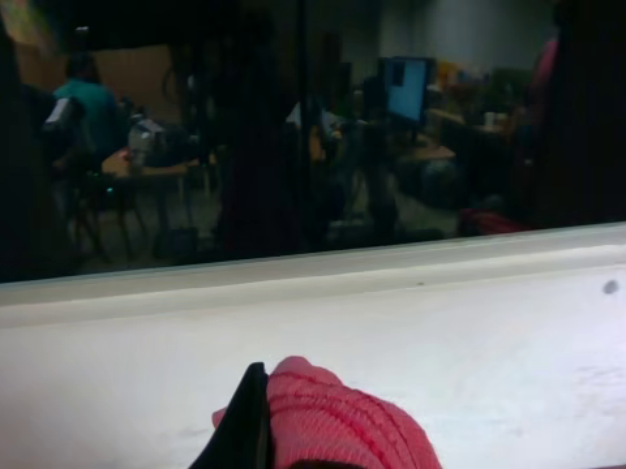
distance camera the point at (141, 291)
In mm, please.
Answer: 462 millimetres
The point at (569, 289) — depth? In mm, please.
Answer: 538 millimetres
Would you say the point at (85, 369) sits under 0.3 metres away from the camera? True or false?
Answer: false
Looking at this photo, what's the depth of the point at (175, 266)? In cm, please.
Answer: 49.2 centimetres
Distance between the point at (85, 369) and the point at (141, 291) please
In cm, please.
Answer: 12.5 centimetres
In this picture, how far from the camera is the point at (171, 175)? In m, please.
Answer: 0.477 metres
